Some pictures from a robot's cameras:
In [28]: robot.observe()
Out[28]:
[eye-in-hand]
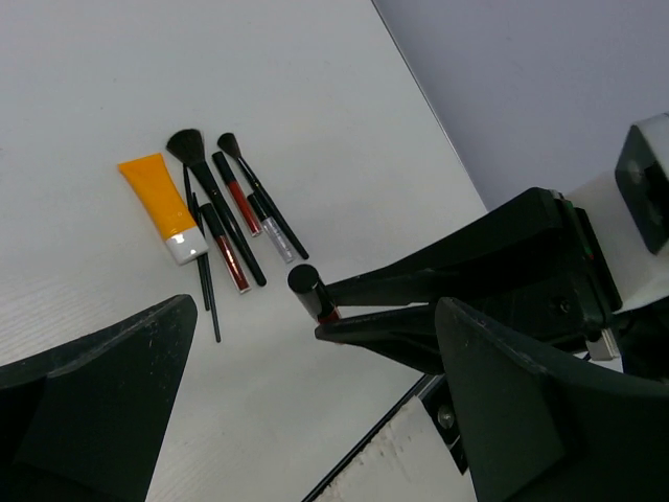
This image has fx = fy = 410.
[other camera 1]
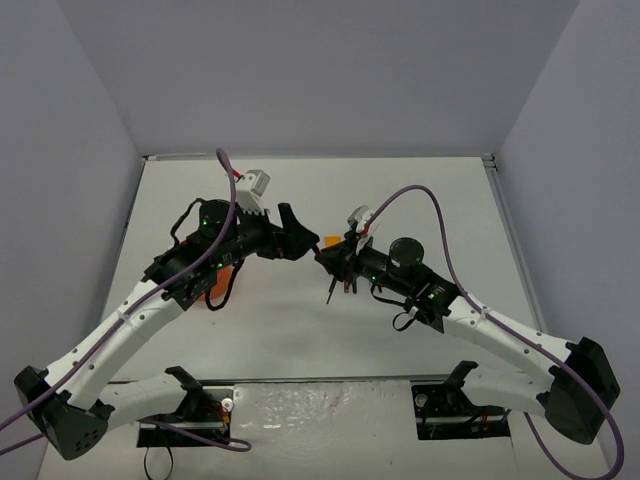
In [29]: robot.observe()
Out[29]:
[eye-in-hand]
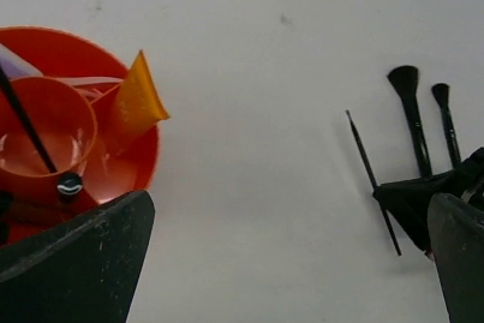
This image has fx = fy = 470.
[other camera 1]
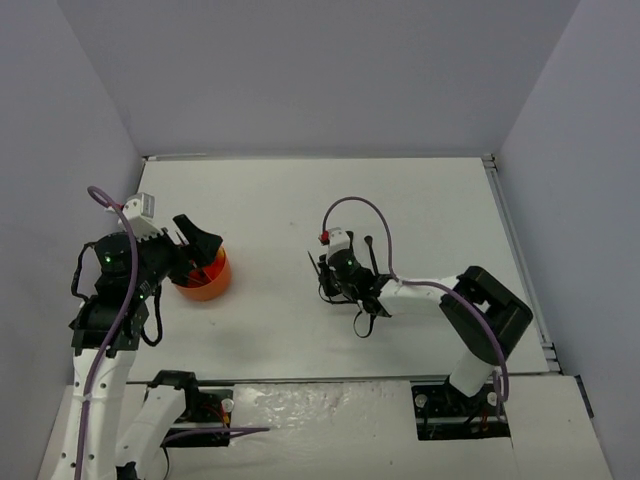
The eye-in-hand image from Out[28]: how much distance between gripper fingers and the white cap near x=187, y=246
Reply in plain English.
roughly 291 mm
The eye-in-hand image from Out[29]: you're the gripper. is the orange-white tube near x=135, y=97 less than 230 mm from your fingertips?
Yes.
